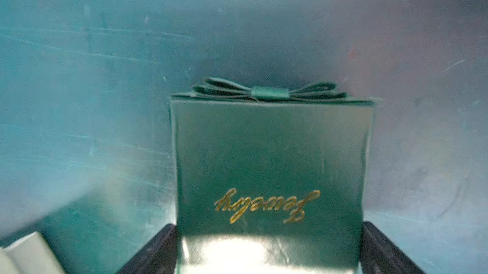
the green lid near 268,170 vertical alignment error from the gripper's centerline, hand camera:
Up: 1.5 inches
